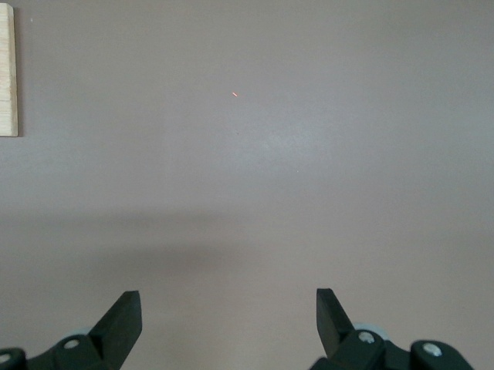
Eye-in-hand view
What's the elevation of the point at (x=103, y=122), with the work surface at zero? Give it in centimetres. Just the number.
0.0
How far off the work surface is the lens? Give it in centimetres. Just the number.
58.7
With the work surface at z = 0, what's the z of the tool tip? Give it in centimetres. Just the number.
42.8
